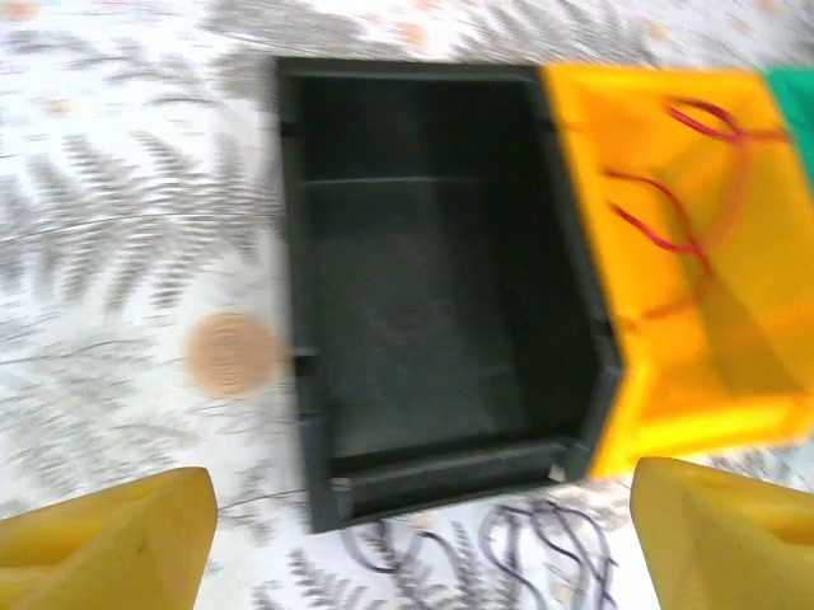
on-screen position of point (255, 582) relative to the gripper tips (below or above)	Below.
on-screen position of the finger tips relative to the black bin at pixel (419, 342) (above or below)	Below.
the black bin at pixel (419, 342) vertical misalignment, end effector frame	0.053 m down.
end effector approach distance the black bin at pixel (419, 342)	0.145 m.
